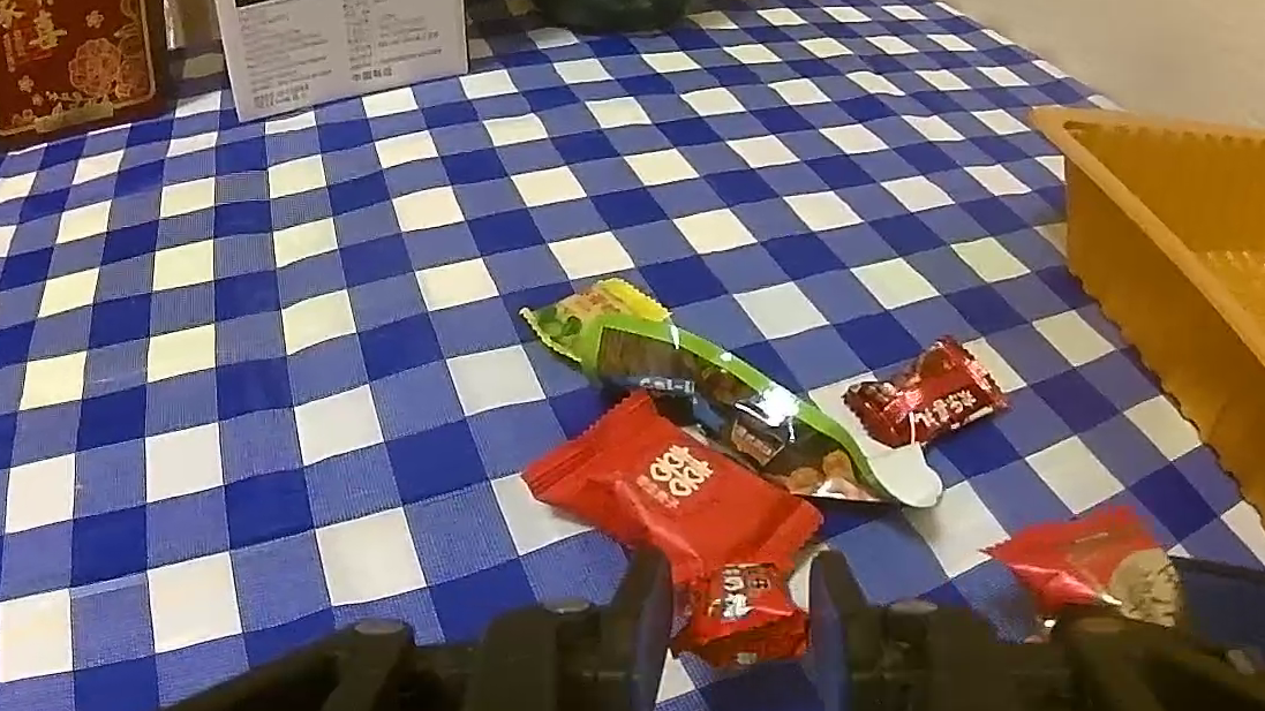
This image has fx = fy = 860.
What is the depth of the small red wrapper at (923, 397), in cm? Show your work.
True size ≈ 2.6 cm
Edges: (907, 367), (943, 434)
Apparent size = √((943 − 907)² + (434 − 367)²) = 76 px
Depth = focal length × true size / apparent size = 860 × 2.6 / 76 = 29.4 cm
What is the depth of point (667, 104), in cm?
44.0
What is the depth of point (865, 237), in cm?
37.0
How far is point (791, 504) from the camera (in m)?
0.235
